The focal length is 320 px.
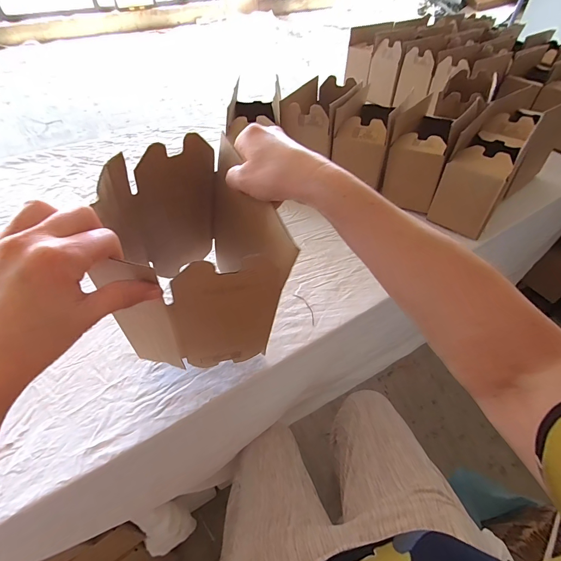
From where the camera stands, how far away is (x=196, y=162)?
381 millimetres

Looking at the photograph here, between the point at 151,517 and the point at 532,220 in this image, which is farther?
the point at 532,220

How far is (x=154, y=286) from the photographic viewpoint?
0.254 m

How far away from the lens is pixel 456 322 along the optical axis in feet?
0.846

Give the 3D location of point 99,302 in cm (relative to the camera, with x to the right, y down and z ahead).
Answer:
(-12.7, 1.5, 22.7)

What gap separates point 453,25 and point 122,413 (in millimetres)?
1681

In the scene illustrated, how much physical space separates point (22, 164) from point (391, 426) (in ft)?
3.415

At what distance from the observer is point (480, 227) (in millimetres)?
635

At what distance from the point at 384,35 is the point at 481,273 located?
1146 mm

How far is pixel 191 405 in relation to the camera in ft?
1.356

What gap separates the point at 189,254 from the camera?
497 millimetres

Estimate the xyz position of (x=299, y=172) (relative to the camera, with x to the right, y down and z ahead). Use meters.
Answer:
(0.016, -0.089, 0.267)

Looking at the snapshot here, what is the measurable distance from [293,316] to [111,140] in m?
0.760

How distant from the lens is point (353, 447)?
622 mm

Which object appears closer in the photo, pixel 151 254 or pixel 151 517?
pixel 151 254

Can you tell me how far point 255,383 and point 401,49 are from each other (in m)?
1.104

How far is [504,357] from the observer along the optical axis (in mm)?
246

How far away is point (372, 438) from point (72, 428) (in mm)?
496

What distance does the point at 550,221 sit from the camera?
98.6 cm

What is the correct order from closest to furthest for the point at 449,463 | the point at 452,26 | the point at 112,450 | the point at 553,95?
the point at 112,450 < the point at 553,95 < the point at 449,463 < the point at 452,26

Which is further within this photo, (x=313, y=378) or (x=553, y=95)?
(x=553, y=95)

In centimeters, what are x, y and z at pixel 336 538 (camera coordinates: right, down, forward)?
(8.0, 36.7, 46.0)

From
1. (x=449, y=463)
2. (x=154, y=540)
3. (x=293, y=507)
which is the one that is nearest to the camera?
(x=293, y=507)
